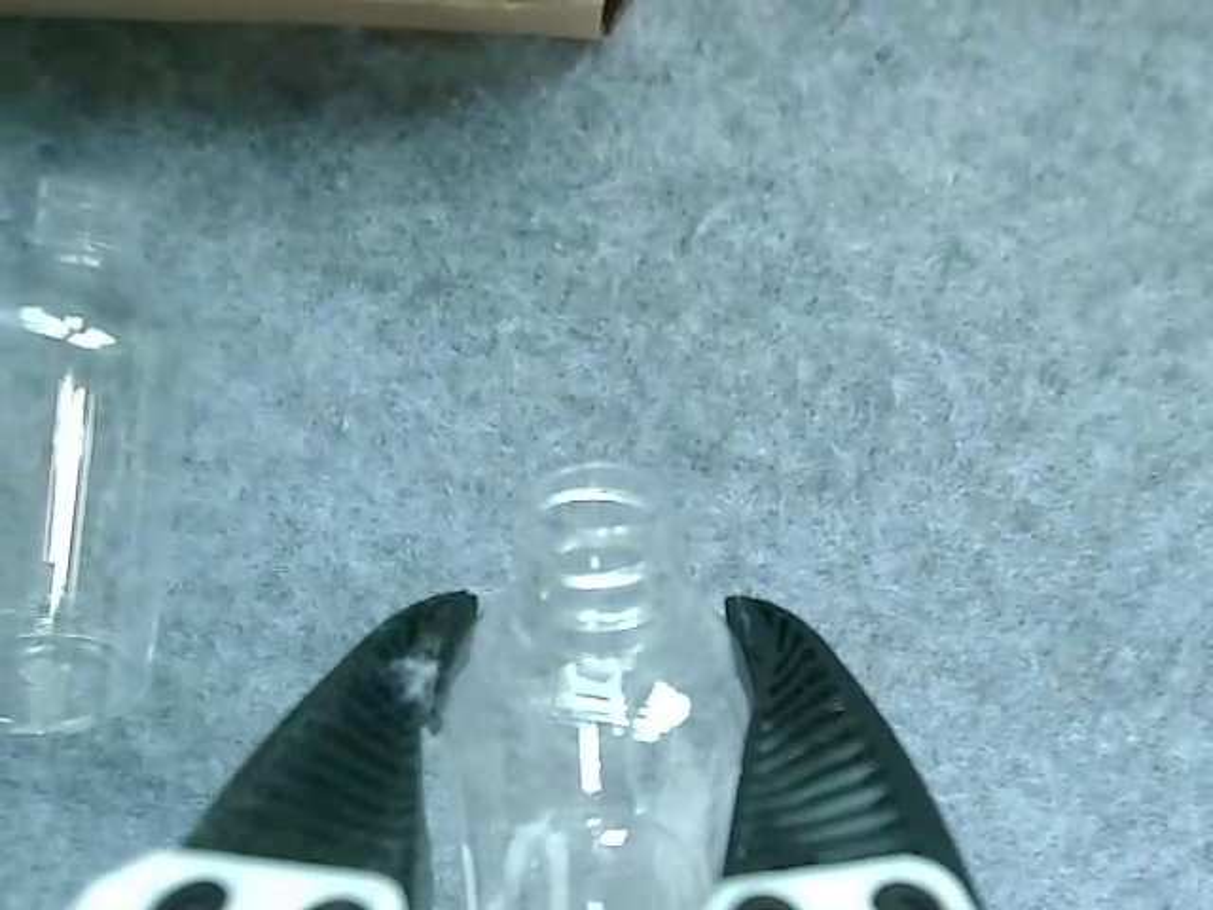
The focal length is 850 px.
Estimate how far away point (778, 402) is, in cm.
19.8
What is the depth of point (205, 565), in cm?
20.4
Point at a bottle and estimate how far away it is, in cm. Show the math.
Pixel: (86, 408)
Opposite edges: (88, 181), (88, 727)
Apparent size = 727 - 181 = 546 px
True size ~ 13.2 cm
Distance from the camera = focal length * true size / apparent size = 850 * 13.2 / 546 = 20.5 cm
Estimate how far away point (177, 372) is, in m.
0.191
